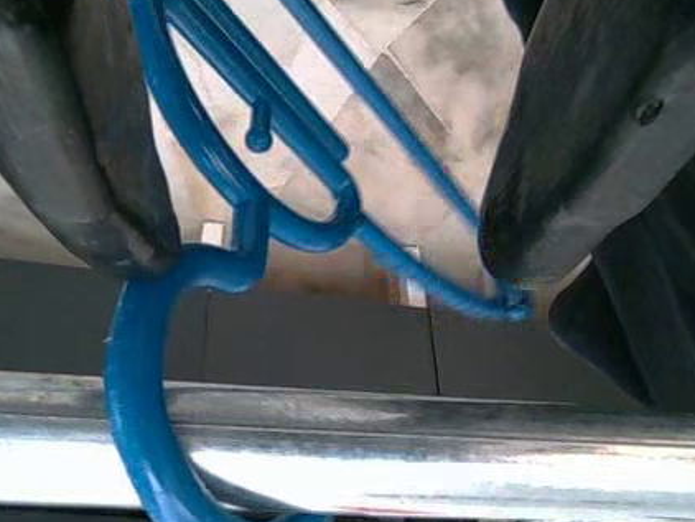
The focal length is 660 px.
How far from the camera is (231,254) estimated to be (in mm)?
108

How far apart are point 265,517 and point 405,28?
962 mm

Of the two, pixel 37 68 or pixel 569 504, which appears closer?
pixel 37 68

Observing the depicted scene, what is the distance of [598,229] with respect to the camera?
0.271 feet

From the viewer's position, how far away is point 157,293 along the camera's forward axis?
0.089 m

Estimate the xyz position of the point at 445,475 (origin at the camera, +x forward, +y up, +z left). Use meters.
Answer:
(0.092, -0.030, -0.014)

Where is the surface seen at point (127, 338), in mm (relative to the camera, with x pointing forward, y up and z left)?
(81, -10, 28)

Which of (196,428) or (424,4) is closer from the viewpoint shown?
(196,428)

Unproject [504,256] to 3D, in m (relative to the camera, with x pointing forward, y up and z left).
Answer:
(0.102, 0.001, -0.024)

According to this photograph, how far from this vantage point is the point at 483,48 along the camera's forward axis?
39.74 inches

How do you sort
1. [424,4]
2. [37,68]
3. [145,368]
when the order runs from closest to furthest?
1. [37,68]
2. [145,368]
3. [424,4]

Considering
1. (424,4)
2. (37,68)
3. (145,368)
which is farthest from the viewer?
(424,4)

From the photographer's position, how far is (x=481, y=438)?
3.69 inches

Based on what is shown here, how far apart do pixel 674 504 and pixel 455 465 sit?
0.036 m

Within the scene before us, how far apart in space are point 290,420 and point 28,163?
47 mm

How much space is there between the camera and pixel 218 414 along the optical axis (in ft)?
0.286

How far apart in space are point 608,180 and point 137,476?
0.206 feet

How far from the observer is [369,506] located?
0.093 meters

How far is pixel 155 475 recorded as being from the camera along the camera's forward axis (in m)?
0.074

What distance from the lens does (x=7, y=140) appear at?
0.206 feet

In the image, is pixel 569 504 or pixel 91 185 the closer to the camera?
pixel 91 185

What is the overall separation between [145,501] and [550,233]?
0.060 meters

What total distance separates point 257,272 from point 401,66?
0.961 m
